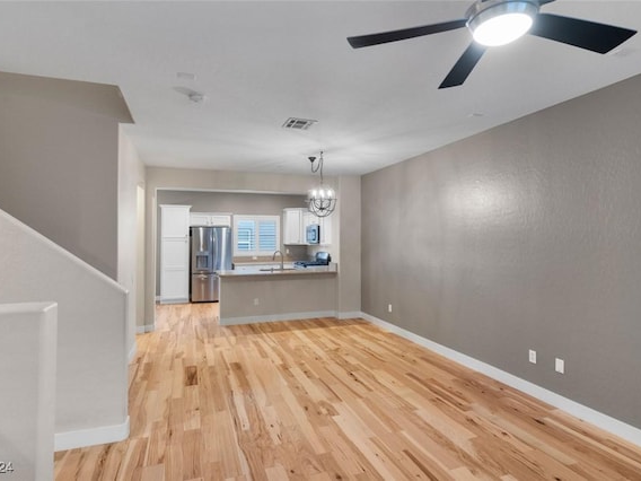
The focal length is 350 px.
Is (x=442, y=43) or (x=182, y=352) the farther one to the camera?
(x=182, y=352)

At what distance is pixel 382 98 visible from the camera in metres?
2.96

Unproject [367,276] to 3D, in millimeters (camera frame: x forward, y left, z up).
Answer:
(6286, -829, -633)

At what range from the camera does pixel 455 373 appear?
12.7 ft

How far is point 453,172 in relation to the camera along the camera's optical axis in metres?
4.32

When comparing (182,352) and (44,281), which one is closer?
(44,281)

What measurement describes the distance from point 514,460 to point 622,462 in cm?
70

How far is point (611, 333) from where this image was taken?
9.08 ft

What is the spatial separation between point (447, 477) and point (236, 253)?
727 cm

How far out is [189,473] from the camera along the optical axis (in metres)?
2.15

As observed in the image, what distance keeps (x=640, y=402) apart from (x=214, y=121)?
166 inches

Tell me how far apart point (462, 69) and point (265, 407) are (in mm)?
2891

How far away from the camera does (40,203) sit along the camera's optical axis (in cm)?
326

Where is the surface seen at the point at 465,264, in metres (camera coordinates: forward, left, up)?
(4.15, -1.69, -0.28)

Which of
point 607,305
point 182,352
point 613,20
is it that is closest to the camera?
point 613,20

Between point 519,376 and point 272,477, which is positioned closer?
point 272,477

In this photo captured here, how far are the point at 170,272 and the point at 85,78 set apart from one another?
19.2ft

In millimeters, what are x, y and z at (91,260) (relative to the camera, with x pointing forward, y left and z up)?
(3389, 2256, -194)

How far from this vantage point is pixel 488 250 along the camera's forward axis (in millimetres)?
3853

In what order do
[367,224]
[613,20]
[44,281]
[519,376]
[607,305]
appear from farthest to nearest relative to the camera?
[367,224] > [519,376] > [607,305] > [44,281] > [613,20]

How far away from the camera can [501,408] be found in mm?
3082

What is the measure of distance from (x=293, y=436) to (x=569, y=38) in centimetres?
287

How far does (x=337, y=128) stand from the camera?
374cm
